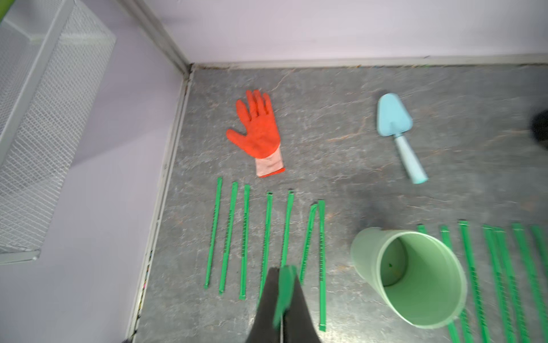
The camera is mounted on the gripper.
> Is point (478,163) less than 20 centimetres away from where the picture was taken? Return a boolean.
false
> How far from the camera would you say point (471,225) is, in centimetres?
38.5 centimetres
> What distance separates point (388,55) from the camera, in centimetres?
48.7 centimetres
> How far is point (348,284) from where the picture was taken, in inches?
15.6 inches
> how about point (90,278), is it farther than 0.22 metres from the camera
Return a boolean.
true
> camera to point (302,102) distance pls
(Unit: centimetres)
50.4 centimetres
